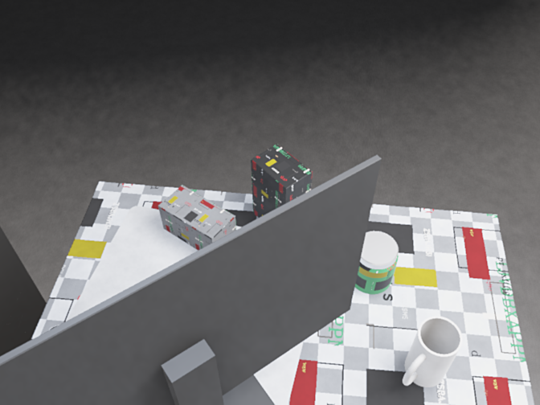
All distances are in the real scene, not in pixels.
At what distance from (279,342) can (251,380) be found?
137 mm

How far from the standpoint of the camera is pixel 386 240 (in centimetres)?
97.4

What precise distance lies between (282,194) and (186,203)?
0.193 m

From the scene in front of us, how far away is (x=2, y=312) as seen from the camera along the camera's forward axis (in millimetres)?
1432

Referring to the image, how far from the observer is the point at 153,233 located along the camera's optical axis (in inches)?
43.56

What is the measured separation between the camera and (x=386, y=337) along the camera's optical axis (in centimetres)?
95.6

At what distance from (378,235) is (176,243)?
0.391m

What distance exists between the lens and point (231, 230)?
3.463ft

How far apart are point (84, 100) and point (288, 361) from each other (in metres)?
2.075

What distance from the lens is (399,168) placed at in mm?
2356

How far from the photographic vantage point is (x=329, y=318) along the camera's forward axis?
0.857 meters

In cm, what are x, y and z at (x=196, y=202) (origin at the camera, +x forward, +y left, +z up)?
(106.3, 13.9, -0.1)

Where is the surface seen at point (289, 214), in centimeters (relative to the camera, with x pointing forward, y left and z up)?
(58.9, -2.1, -1.2)

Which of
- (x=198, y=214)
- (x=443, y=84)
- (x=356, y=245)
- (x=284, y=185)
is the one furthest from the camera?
(x=443, y=84)

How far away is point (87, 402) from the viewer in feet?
1.949

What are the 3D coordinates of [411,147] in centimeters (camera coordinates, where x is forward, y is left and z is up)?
(244.0, -62.7, 24.5)

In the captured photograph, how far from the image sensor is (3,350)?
145.1 cm

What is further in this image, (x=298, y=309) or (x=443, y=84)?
(x=443, y=84)

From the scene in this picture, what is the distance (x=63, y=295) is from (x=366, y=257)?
0.545 m

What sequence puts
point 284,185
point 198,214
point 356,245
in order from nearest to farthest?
point 356,245 → point 284,185 → point 198,214

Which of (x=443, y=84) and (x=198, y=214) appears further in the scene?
(x=443, y=84)

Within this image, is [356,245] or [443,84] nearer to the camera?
[356,245]

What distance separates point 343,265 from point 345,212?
0.407 ft
